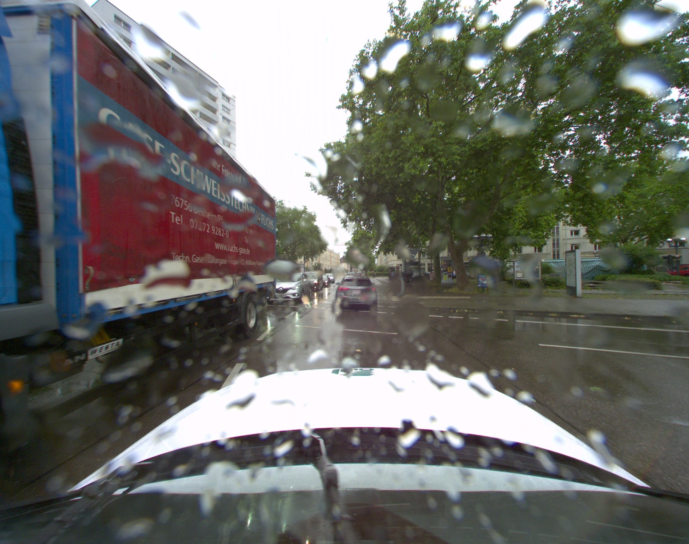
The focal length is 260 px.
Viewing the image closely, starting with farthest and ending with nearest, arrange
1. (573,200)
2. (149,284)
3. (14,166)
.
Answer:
(573,200)
(149,284)
(14,166)

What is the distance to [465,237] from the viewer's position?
767 inches

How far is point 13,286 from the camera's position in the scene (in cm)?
179

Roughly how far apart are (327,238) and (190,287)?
6096 centimetres

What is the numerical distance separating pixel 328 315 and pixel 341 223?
2198 cm

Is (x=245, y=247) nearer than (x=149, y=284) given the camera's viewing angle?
No

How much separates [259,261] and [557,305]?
39.5 feet

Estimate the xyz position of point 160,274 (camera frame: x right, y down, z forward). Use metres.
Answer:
(-2.21, 0.05, 3.02)

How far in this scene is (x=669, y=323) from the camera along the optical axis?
27.7 feet

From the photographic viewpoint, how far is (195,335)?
12.2 feet

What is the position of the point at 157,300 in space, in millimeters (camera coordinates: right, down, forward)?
(-2217, 337, 2975)

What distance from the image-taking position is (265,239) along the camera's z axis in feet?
24.5

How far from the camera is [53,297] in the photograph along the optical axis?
2095 millimetres

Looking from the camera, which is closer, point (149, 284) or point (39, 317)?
point (39, 317)

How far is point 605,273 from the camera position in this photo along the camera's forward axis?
28418 millimetres

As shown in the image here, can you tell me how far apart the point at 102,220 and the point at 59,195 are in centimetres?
31

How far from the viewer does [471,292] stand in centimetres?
1819

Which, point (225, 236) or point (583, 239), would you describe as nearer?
point (225, 236)

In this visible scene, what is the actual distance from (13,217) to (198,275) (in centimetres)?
208

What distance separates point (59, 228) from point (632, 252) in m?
36.8

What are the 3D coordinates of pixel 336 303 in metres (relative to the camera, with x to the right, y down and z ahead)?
(-0.53, 1.28, 10.19)

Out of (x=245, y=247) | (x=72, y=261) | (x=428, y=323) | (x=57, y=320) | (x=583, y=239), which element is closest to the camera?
(x=57, y=320)

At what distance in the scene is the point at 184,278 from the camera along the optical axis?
3.39 metres
